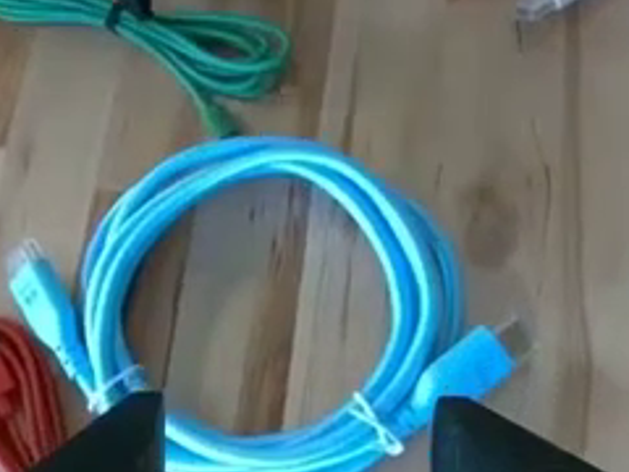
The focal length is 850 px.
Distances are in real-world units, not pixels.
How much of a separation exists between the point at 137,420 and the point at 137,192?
0.231m

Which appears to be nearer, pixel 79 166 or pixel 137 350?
pixel 137 350

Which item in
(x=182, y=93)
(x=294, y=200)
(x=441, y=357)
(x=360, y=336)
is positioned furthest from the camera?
(x=182, y=93)

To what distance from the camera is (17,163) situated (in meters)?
0.348

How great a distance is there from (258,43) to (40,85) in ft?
0.319

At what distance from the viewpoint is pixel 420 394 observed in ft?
0.885

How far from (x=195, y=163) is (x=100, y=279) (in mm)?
55

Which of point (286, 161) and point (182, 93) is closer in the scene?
point (286, 161)

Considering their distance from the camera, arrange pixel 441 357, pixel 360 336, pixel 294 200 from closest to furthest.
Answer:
pixel 441 357 < pixel 360 336 < pixel 294 200

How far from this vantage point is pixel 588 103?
0.325 meters

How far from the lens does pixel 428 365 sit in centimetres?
27.3

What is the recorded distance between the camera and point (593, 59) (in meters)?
0.332

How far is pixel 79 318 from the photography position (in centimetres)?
31.0

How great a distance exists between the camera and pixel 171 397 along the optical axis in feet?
0.980

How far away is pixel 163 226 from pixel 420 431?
11.7cm

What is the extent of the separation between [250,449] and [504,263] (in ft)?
0.360

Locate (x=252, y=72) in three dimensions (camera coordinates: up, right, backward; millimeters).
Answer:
(64, -26, -341)

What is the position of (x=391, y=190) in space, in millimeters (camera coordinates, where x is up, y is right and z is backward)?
(15, 26, -301)

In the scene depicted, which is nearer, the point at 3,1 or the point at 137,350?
the point at 137,350

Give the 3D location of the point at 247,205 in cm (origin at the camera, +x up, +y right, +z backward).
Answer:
(1.1, -2.7, -32.6)

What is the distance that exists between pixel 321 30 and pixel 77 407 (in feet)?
0.587

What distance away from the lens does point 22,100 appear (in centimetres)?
36.1

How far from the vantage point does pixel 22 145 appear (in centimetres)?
35.2
